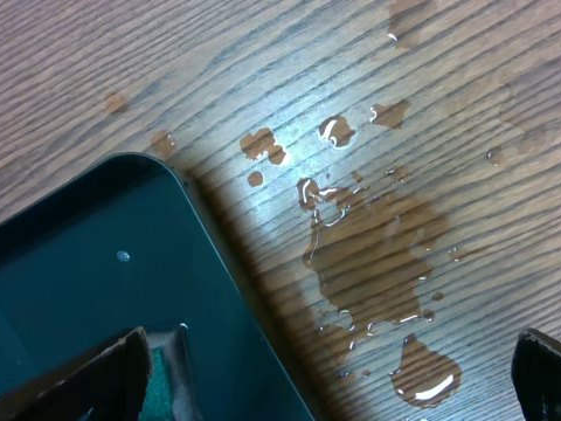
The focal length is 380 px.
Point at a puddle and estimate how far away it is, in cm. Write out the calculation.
Position in the image: (424, 379)
Opposite edges: (400, 362), (450, 394)
Apparent size = √((450 - 400)² + (394 - 362)²) = 59 px
Actual size ≈ 3.5 cm
Depth = focal length × actual size / apparent size = 380 × 3.5 / 59 = 22.5 cm
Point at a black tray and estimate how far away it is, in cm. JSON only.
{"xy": [108, 262], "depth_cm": 21.2}
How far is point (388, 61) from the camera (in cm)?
20.1
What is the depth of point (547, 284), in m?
0.209
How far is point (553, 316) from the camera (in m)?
0.210
